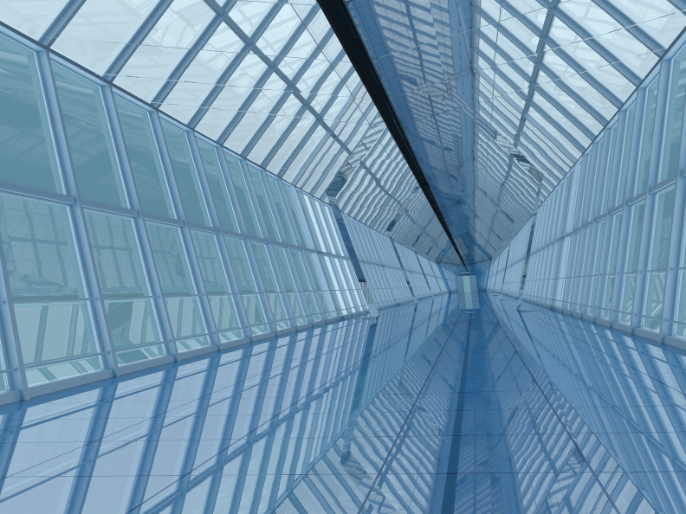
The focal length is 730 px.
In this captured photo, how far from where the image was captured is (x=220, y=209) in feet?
109

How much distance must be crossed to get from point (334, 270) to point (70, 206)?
16542 millimetres

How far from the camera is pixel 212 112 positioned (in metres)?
13.6

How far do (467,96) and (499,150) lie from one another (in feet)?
21.2

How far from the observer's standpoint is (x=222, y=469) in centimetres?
433

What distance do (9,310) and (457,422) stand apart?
4.91m

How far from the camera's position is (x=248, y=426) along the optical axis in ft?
18.6

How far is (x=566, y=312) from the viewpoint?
2176 cm

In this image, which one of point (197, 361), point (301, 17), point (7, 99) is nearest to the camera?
point (301, 17)

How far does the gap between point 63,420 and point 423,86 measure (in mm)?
6547

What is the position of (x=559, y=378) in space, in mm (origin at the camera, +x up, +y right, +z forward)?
(-1059, 2001, 7453)

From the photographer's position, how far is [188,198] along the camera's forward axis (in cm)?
3347

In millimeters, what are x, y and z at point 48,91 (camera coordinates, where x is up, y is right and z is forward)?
(2295, -4222, 10181)

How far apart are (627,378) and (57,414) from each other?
497cm

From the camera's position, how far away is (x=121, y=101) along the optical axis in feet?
126

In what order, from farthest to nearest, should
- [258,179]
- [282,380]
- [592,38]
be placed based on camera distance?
[258,179]
[592,38]
[282,380]

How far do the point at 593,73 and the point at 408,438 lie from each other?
31.1ft

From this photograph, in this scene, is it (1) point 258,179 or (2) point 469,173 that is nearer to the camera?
(2) point 469,173

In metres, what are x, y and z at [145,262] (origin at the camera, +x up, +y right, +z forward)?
(-0.08, -3.10, 11.94)

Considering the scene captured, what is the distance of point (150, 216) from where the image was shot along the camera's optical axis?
1246cm

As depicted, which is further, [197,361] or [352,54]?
[197,361]

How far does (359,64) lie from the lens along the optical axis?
9374 millimetres

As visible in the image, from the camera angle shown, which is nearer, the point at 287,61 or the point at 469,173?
the point at 287,61
